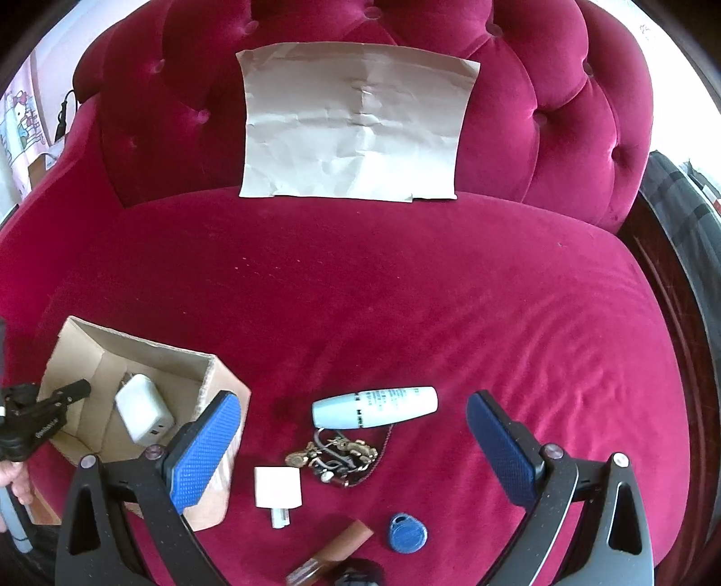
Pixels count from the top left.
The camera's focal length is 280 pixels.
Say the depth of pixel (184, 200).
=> roughly 0.378 meters
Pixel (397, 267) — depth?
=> roughly 0.265 meters
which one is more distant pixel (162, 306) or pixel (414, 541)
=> pixel (162, 306)
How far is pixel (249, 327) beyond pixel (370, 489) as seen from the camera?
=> roughly 0.079 meters
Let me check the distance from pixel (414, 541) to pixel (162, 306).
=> roughly 0.322 meters
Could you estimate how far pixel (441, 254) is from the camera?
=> roughly 0.275 meters
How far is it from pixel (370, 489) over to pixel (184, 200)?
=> roughly 0.481 meters
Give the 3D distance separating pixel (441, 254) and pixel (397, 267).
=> roughly 0.052 meters
